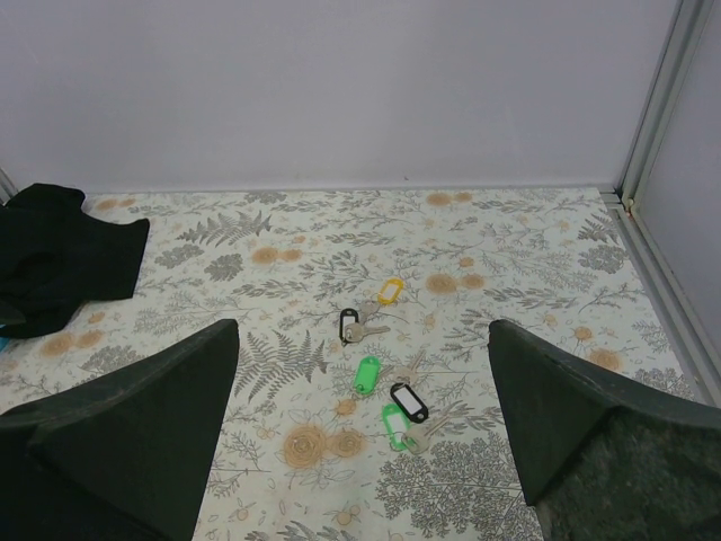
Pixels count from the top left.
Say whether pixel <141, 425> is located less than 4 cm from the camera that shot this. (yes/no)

no

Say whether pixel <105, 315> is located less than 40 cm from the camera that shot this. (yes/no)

no

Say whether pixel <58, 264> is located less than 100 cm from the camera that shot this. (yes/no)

yes

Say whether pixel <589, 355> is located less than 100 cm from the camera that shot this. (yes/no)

yes

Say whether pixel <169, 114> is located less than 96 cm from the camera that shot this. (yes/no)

yes

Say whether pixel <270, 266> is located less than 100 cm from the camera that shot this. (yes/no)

yes

